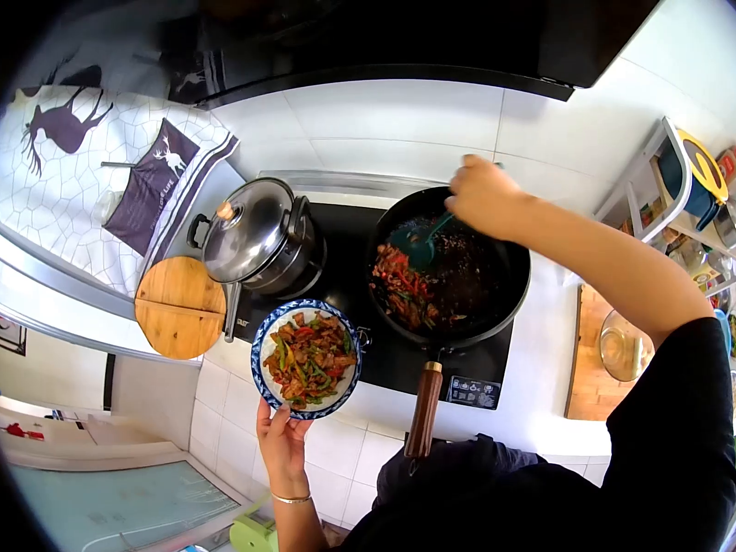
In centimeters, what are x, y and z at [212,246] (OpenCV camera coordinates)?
(-33.7, -6.4, 54.3)

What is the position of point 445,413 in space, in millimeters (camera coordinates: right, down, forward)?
(155, 285, 522)

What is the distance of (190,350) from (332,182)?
65.7 cm

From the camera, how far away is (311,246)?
0.631 m

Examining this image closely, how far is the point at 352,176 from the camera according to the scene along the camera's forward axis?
2.650ft

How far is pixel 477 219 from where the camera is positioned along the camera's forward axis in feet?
0.985

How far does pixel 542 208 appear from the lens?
23.8cm

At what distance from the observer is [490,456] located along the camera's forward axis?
358 mm

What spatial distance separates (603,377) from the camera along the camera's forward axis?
0.445 meters

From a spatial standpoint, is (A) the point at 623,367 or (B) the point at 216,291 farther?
(B) the point at 216,291

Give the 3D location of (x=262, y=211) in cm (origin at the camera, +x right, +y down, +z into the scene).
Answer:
(-22.4, -13.4, 55.8)

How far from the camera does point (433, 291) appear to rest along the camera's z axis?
553 millimetres

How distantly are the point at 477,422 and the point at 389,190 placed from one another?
2.080 ft

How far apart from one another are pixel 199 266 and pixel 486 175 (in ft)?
2.322

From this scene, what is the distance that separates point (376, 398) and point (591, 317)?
1.066 m

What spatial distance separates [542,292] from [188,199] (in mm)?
959

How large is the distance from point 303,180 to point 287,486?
0.878 m

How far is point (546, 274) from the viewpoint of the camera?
1.951ft

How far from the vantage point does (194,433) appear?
139.2 cm
